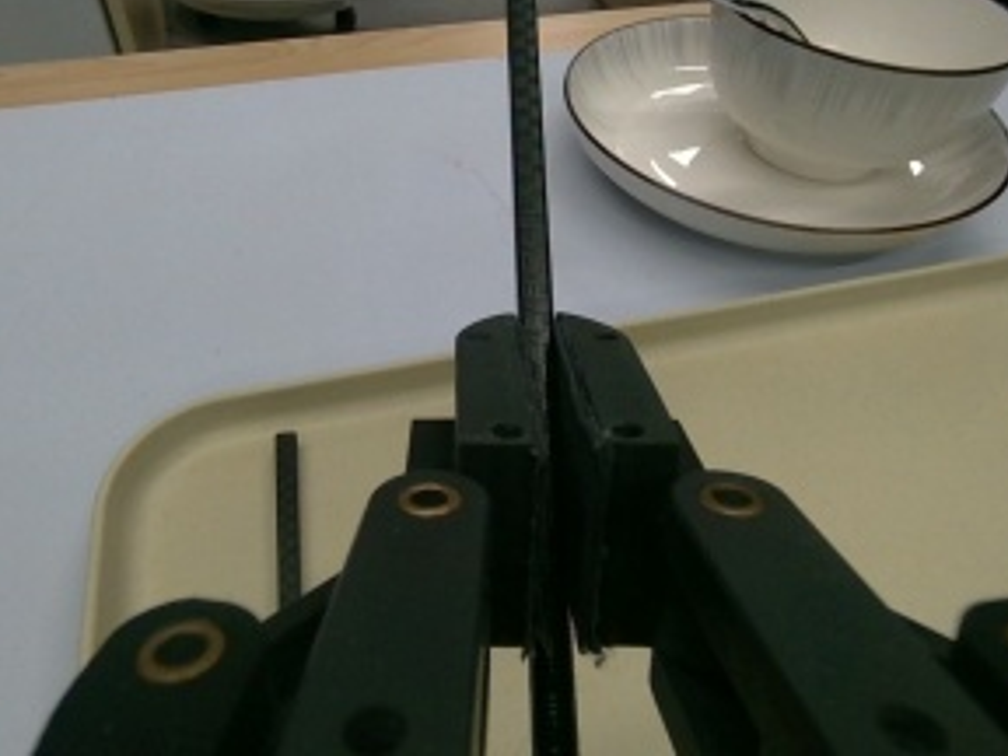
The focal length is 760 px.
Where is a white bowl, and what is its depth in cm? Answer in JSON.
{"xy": [848, 99], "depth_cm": 26.2}
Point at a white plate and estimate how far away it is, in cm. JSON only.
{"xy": [663, 138], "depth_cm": 33.9}
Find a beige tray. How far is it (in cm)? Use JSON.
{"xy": [960, 400], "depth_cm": 23.8}
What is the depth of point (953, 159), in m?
0.31
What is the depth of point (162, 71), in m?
0.43
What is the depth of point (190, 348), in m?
0.25
